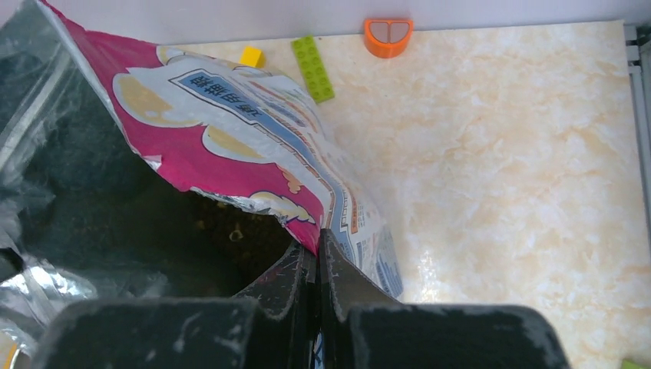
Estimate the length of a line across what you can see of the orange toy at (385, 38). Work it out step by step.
Real size ≈ 5.8 cm
Edges: (365, 38), (409, 38)
Apparent size = 409 − 365 = 44 px
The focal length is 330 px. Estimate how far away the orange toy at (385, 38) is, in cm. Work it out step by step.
Depth = focal length × real size / apparent size = 330 × 5.8 / 44 = 43.5 cm
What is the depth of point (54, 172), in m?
0.174
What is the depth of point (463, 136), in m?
0.448
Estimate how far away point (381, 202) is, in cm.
44.6
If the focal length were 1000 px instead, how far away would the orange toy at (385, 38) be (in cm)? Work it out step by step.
Depth = focal length × real size / apparent size = 1000 × 5.8 / 44 = 131.8 cm
